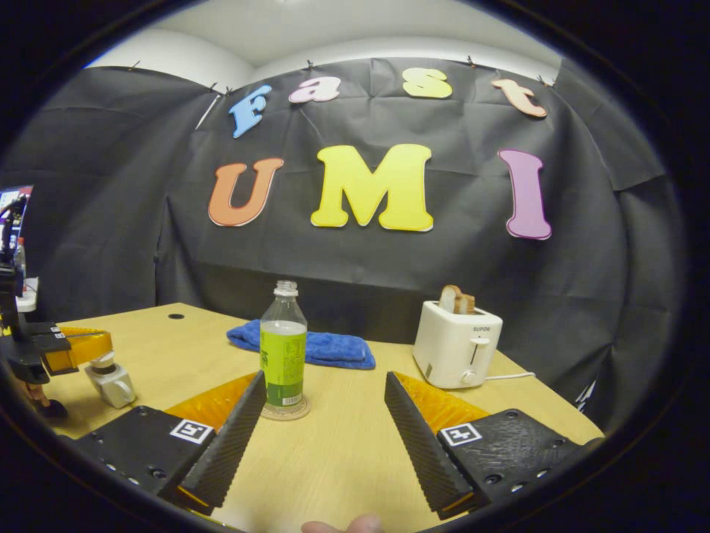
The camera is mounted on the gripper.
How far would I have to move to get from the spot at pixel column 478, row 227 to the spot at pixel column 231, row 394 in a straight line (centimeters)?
About 63.1 cm.
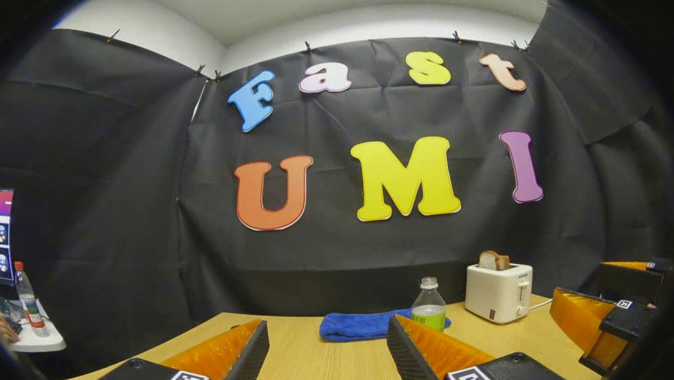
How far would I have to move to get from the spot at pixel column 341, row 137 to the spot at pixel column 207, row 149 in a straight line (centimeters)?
About 58.1 cm.
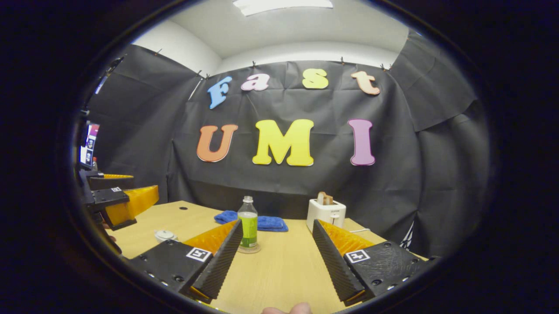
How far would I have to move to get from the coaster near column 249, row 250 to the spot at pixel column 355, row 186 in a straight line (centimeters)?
About 61.4 cm.
